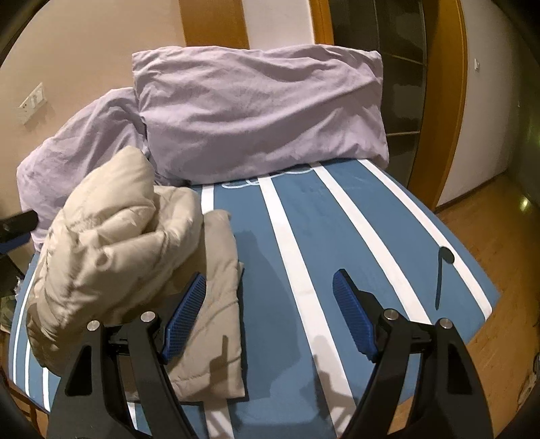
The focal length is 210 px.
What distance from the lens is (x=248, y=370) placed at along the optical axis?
184mm

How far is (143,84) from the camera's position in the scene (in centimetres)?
34.5

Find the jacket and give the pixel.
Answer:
[128,243]

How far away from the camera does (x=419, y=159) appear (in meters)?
1.17

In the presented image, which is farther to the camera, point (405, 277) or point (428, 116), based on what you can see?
point (428, 116)

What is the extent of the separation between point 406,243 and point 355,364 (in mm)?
206

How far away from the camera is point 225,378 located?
0.13 m

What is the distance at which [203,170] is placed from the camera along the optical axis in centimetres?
43.7

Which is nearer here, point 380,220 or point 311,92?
point 380,220

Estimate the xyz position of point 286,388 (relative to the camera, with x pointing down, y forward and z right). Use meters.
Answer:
(0.178, 0.164, 0.019)

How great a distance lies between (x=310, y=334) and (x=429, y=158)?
4.845ft

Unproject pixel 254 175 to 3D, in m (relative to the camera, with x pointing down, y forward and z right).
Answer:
(-0.099, 0.462, -0.033)

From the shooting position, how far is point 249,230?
34.7cm

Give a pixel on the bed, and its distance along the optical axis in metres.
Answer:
[338,220], 0.339 metres

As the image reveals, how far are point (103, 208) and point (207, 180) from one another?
33.3 cm

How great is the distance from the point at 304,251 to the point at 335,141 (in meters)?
0.30

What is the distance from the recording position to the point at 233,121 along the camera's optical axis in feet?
1.27

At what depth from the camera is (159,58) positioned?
1.021 feet

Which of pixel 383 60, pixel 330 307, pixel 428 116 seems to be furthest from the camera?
pixel 428 116
